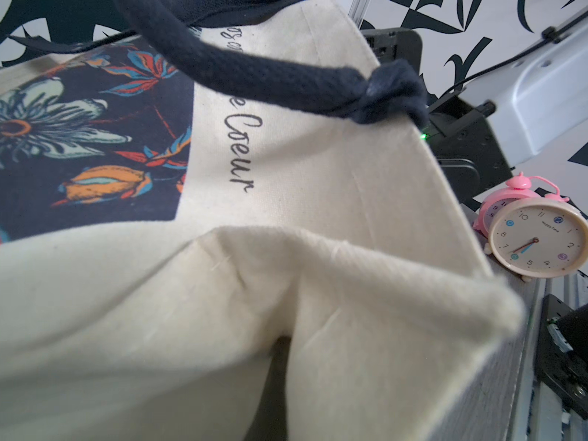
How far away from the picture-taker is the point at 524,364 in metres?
0.309

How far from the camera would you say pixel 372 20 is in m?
0.702

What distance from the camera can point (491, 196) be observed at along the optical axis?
18.54 inches

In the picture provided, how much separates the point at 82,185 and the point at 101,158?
0.049 ft

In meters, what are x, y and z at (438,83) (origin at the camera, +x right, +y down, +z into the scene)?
(0.371, -0.331, 0.631)

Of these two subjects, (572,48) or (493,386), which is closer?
(572,48)

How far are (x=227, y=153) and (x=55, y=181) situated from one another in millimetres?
60

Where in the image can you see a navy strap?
(274, 84)

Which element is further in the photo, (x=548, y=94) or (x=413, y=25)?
(x=413, y=25)

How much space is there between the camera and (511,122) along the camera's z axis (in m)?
0.166

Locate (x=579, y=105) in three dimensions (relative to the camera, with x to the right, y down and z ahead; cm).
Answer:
(18.8, -7.1, 16.3)

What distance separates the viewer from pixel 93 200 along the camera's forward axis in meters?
0.079

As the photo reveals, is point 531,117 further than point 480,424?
No

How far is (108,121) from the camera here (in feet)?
0.344

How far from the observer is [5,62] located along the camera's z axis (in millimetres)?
367

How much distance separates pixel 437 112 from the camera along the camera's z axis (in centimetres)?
20.5

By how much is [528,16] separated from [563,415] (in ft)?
2.174
